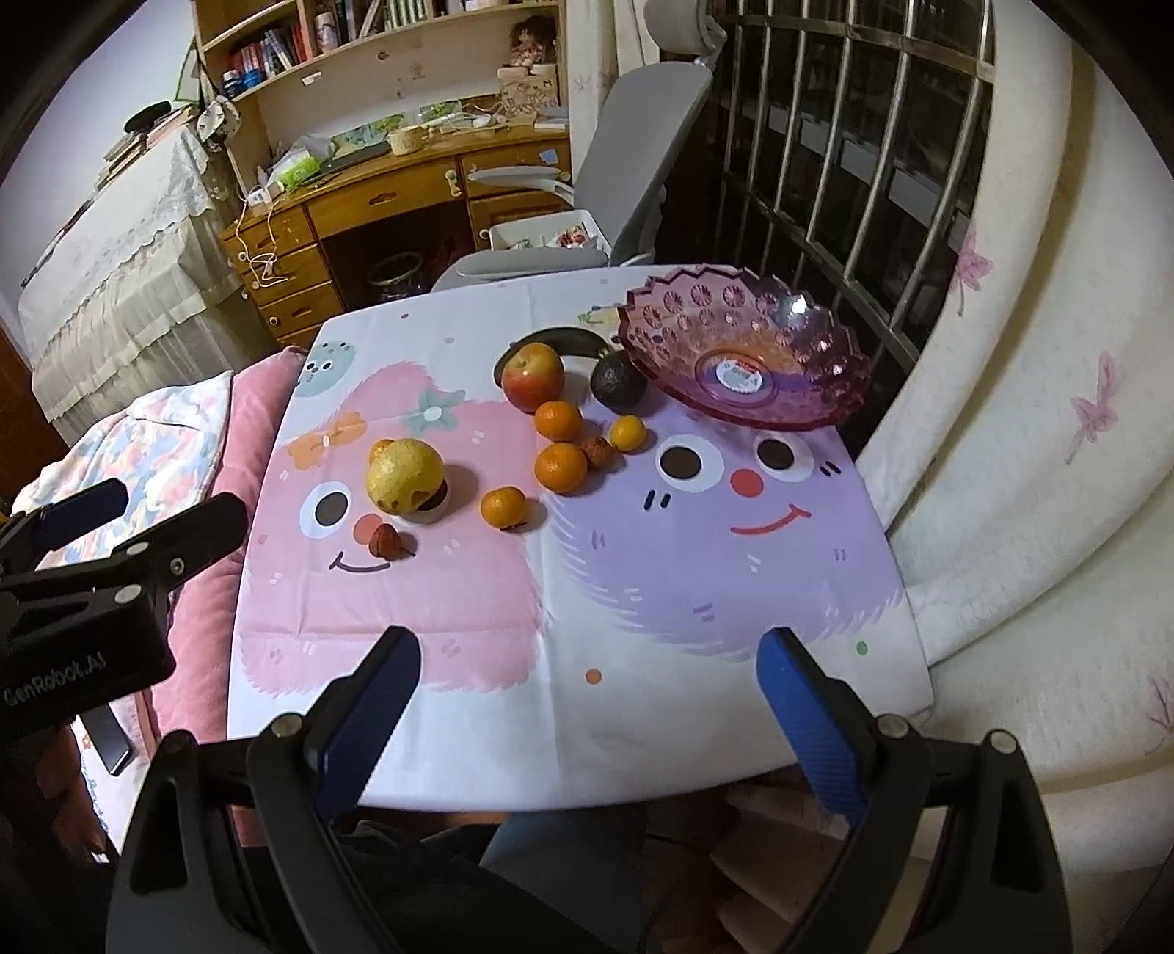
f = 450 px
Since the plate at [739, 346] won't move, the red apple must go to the right in the image to meet it.
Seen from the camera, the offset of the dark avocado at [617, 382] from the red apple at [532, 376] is 8 cm right, 1 cm down and 0 cm back.
